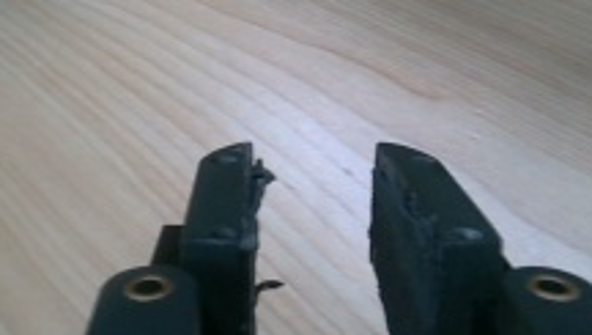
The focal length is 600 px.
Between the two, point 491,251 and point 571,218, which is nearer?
point 491,251

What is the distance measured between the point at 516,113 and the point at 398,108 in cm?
3.3

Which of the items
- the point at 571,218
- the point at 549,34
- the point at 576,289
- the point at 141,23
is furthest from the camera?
the point at 141,23

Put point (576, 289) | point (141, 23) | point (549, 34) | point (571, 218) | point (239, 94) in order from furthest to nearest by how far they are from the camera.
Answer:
point (141, 23), point (239, 94), point (549, 34), point (571, 218), point (576, 289)

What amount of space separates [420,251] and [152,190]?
0.13 metres

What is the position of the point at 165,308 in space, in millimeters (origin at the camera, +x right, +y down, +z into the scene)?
(-15, 17, 70)

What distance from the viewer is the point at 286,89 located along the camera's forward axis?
19.7 cm

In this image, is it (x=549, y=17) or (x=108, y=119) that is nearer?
(x=549, y=17)

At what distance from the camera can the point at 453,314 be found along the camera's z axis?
2.97 inches

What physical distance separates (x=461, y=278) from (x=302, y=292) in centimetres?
9.5

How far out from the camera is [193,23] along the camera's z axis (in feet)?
0.73

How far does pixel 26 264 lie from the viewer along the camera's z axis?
19.5 cm

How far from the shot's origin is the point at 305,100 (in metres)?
0.19

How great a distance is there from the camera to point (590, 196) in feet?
0.51

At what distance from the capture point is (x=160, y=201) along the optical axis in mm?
191

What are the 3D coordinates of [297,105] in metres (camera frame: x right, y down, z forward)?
(0.000, -0.020, 0.193)

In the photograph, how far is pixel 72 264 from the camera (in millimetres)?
190

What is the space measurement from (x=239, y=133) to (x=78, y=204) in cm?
6.1

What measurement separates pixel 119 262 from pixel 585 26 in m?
0.16

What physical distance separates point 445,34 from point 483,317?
5.14 inches

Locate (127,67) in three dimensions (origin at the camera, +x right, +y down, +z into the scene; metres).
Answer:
(-0.064, -0.038, 0.222)

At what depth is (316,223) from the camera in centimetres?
17.3

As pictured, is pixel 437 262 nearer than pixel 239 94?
Yes
